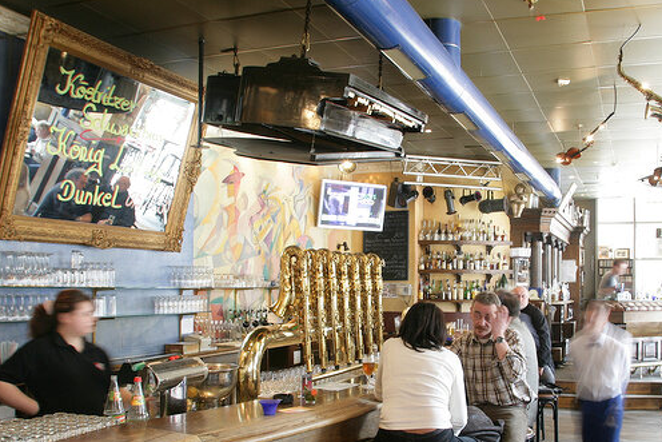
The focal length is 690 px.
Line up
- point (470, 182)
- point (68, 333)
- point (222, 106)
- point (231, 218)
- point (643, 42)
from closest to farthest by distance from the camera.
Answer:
point (68, 333)
point (222, 106)
point (643, 42)
point (231, 218)
point (470, 182)

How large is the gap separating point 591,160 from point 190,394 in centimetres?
951

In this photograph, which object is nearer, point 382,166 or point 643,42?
point 643,42

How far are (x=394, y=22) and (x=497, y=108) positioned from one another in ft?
13.8

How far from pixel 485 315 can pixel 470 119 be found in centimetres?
204

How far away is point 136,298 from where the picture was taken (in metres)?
6.49

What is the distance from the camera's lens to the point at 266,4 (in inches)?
206

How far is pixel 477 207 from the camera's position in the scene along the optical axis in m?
11.4

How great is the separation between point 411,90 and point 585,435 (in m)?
3.90

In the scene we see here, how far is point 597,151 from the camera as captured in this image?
10576 millimetres

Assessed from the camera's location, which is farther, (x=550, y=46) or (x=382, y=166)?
(x=382, y=166)

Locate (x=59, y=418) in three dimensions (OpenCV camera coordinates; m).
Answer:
(-1.19, 0.89, 3.14)

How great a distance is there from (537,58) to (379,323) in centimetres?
281

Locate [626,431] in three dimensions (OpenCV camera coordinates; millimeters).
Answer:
(3624, 2576, 7838)

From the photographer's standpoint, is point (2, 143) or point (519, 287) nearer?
point (2, 143)

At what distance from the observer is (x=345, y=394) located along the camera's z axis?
4081 mm

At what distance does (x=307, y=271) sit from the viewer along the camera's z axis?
15.7ft

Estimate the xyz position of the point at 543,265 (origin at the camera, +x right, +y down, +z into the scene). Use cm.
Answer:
(409, 85, 1269)

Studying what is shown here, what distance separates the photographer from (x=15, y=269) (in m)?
5.26

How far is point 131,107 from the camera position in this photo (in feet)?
19.6

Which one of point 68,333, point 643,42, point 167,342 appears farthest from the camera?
point 167,342

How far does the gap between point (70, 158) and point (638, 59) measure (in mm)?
4950

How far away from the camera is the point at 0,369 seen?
379 centimetres
